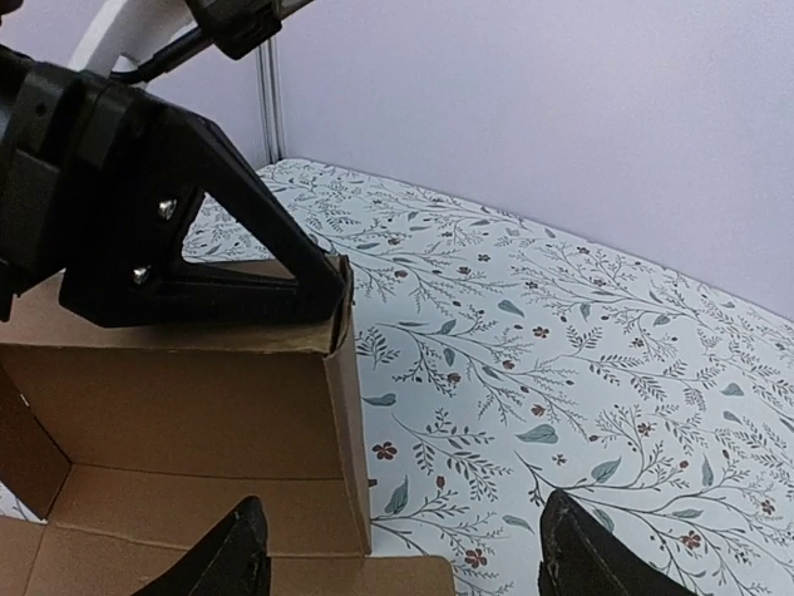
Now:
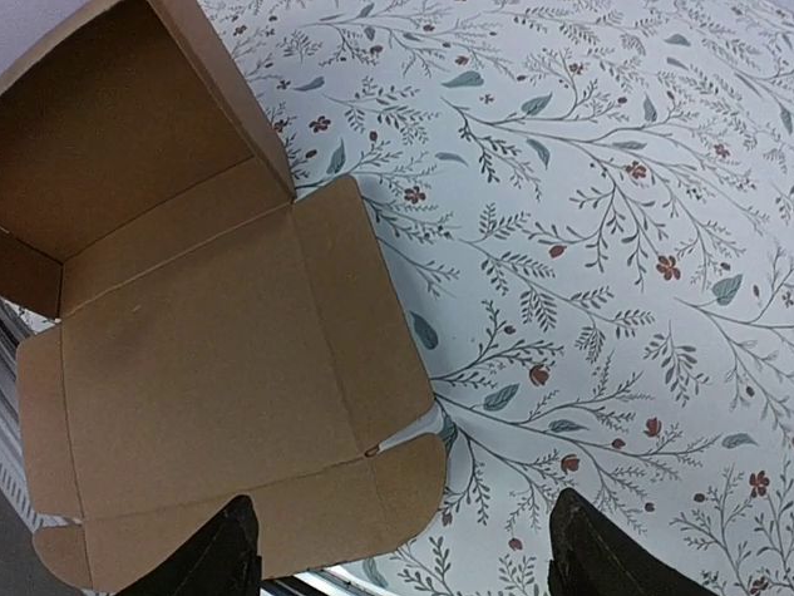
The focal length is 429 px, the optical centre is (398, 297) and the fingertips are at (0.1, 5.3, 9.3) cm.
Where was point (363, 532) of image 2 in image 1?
out of view
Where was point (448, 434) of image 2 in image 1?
out of view
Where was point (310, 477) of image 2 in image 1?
out of view
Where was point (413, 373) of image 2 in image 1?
out of view
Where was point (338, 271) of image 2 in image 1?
out of view
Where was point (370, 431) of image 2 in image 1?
out of view
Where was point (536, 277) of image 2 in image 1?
out of view
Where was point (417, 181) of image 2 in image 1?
[480, 543]
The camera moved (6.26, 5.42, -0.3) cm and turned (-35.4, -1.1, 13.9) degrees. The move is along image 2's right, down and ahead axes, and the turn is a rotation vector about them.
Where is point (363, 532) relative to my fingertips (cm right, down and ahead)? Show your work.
Same point in image 1: out of view, so can't triangulate
Estimated depth: about 22.1 cm
Right of the camera: about -2.0 cm
Down from the camera: about 13.5 cm
Offset = (right, down, depth) - fingertips = (-2.0, 13.5, 22.1) - (0.1, 5.3, 9.3) = (-2.1, 8.2, 12.8) cm
Between the fingers? no
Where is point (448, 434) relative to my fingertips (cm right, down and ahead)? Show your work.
Same point in image 1: out of view, so can't triangulate
Estimated depth: about 24.0 cm
Right of the camera: about 2.9 cm
Down from the camera: about 8.0 cm
Offset = (right, down, depth) - fingertips = (2.9, 8.0, 24.0) - (0.1, 5.3, 9.3) = (2.8, 2.7, 14.7) cm
Between the fingers? no
